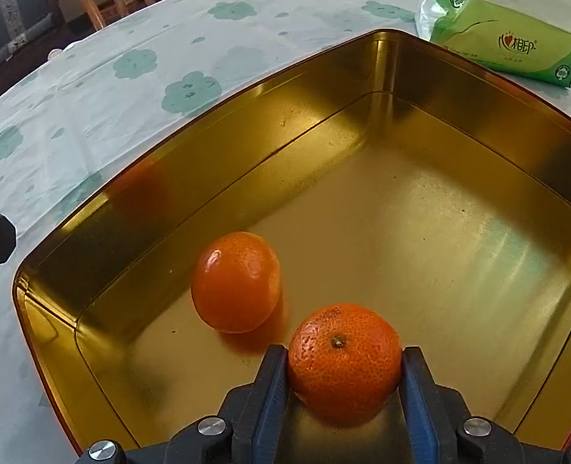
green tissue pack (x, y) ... (x=507, y=26)
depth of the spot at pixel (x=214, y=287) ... 131 mm
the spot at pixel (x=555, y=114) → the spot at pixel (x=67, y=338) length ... 257 mm
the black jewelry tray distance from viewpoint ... Not in view
